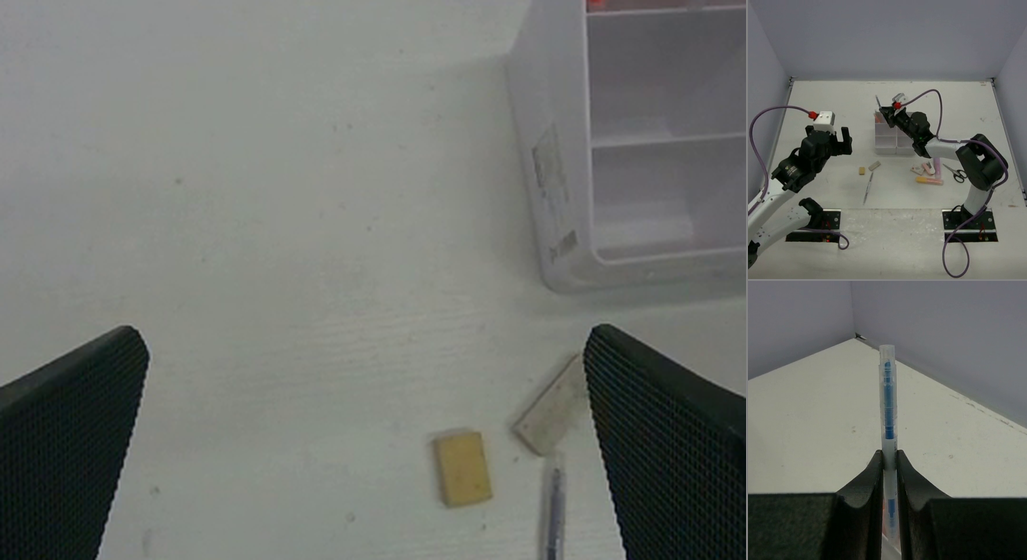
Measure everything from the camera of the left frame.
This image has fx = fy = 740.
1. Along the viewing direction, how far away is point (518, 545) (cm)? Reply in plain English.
Seen from the camera, point (518, 545) lies at a depth of 36.1 cm.
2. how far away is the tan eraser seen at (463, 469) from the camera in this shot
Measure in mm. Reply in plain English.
From where the picture was taken, the tan eraser seen at (463, 469) is about 356 mm away.
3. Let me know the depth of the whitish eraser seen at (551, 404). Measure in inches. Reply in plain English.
Looking through the camera, the whitish eraser seen at (551, 404) is about 14.5 in away.
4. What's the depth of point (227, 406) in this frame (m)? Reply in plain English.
The estimated depth of point (227, 406) from the camera is 0.365 m.
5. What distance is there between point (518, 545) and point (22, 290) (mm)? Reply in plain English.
The vector from point (518, 545) to point (22, 290) has a length of 273 mm.
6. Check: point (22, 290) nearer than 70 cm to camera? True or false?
True.
